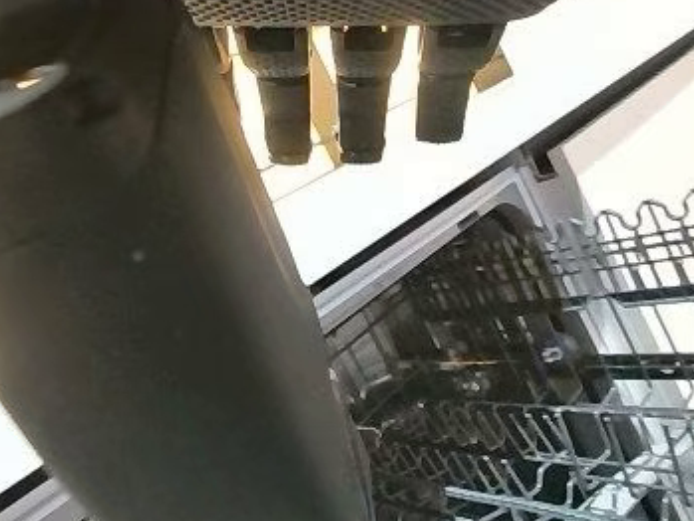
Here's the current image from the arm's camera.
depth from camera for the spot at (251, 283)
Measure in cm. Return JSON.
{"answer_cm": 6.0}
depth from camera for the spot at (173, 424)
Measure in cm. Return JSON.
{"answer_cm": 6.2}
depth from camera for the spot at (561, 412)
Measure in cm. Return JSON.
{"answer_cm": 53.1}
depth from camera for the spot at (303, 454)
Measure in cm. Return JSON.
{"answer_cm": 7.0}
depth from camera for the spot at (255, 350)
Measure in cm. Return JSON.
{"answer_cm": 6.2}
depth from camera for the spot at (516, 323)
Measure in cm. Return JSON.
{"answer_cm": 58.5}
